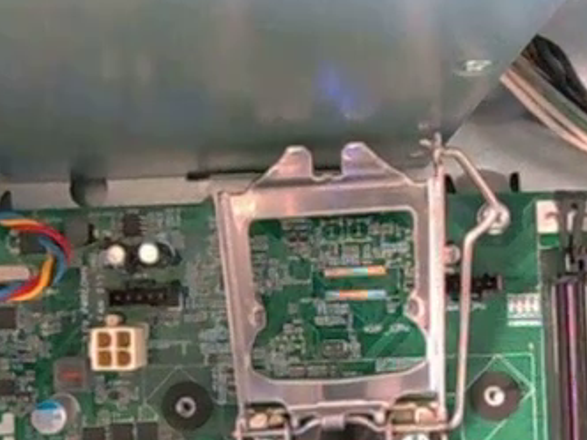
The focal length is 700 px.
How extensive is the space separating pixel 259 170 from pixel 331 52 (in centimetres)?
8.4

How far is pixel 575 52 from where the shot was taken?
7.45 inches

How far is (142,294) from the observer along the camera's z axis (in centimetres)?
17.0

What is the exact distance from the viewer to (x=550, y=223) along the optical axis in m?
0.17

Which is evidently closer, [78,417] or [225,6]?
[225,6]

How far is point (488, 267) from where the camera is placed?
17.3cm

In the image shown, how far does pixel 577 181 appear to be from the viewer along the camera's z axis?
18.5cm

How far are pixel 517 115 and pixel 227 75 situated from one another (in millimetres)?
104

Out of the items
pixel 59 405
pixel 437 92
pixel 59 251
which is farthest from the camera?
pixel 59 405

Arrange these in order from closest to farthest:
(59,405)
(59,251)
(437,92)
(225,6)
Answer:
(225,6) → (437,92) → (59,251) → (59,405)

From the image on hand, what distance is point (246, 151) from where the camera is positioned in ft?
0.53

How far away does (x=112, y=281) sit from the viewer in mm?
174

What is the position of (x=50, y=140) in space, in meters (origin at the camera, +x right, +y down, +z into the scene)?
(-0.050, -0.016, 0.146)

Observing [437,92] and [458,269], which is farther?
[458,269]

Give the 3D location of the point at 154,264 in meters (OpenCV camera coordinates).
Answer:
(-0.033, 0.011, 0.167)

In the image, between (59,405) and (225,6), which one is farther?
(59,405)

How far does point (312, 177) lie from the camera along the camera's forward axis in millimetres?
148

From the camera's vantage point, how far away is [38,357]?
173 mm

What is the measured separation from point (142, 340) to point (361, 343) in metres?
0.05

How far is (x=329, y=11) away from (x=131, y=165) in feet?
0.31

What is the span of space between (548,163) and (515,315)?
0.04 metres

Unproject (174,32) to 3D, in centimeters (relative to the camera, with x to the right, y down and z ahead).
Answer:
(-1.5, -2.4, 9.3)

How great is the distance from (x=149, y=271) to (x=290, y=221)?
3.7 centimetres
